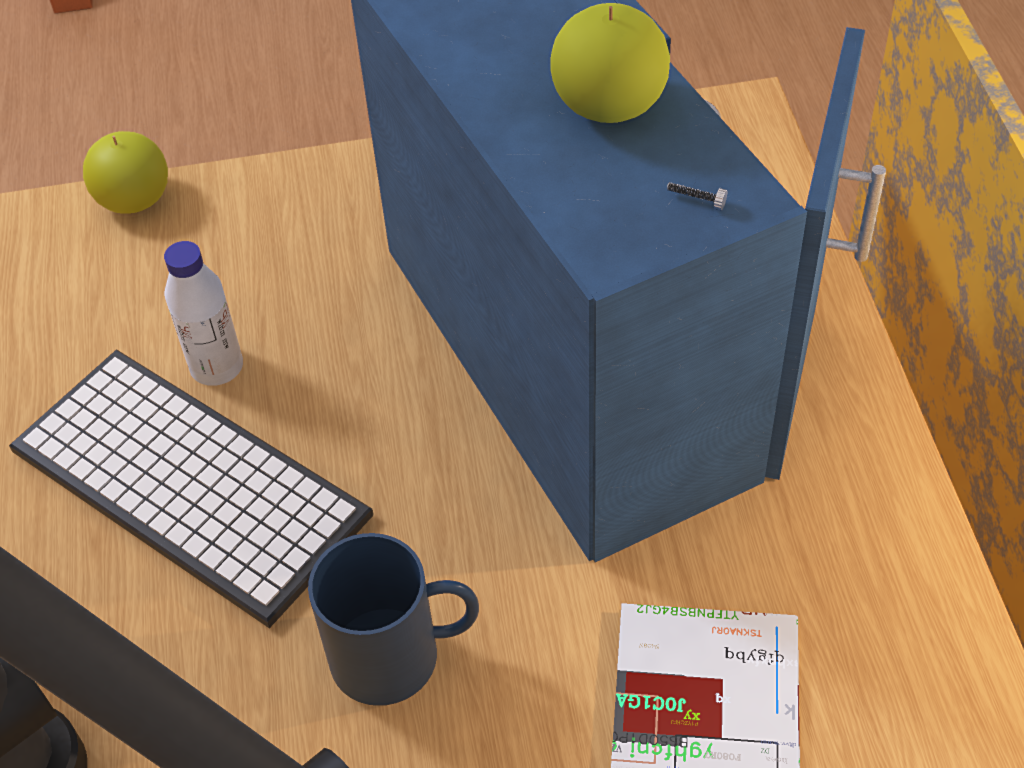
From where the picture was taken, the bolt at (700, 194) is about 1.02 m away.
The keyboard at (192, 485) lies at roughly 1.27 m from the camera.
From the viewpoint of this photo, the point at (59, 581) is 1.24 m away.
